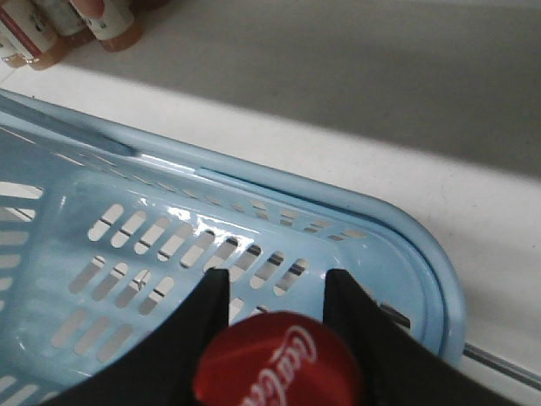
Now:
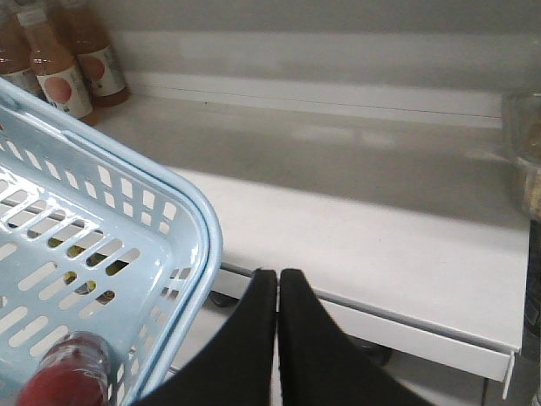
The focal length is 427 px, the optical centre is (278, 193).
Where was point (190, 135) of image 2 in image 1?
[253, 48]
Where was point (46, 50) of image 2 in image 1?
out of view
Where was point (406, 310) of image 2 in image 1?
out of view
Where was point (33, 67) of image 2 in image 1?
out of view
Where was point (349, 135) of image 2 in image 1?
[477, 43]
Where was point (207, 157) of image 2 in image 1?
[275, 86]
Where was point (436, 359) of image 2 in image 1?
out of view
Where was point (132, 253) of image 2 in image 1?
hidden
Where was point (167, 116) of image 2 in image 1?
[224, 17]
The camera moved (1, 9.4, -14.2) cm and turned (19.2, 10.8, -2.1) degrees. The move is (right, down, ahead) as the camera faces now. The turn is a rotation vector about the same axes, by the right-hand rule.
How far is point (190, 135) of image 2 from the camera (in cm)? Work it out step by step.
Same point in image 1: (253, 48)
Lens distortion: small
Corrected for the turn = (253, 48) rotated by (-19.2, -10.8, 2.1) degrees = (176, 193)
Shift in y = 193 − 135 = 58 px
Pixels from centre = 193 − 193 = 0 px
Depth = (focal length × move down − pixels from centre × move ahead) / shift = (427 × 9.4 − 0 × (-14.2)) / 58 = (4013.8 − 0) / 58 = 4013.8 / 58 = 69.2 cm
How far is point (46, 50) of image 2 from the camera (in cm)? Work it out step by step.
Same point in image 1: out of view, so can't triangulate
Depth ≈ 68.1 cm
